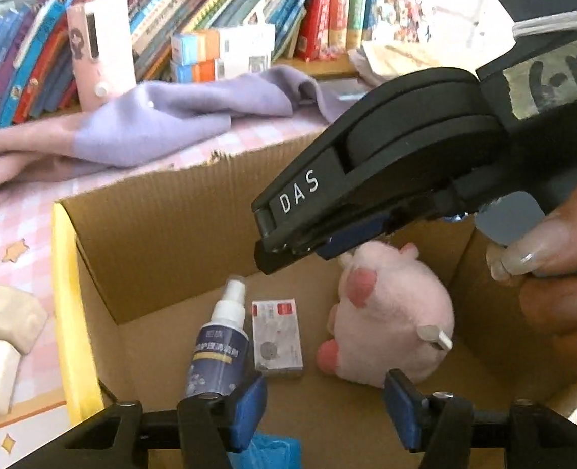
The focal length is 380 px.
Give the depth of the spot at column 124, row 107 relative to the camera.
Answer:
about 406 mm
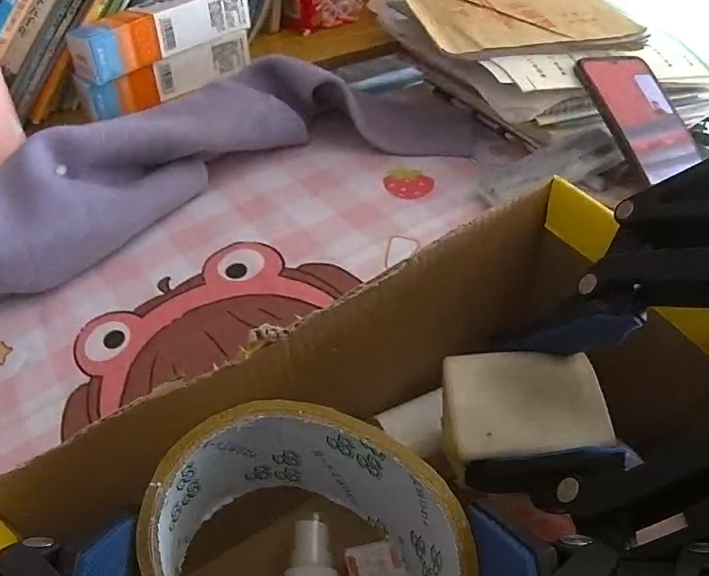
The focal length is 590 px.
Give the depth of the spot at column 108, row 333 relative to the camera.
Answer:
about 331 mm
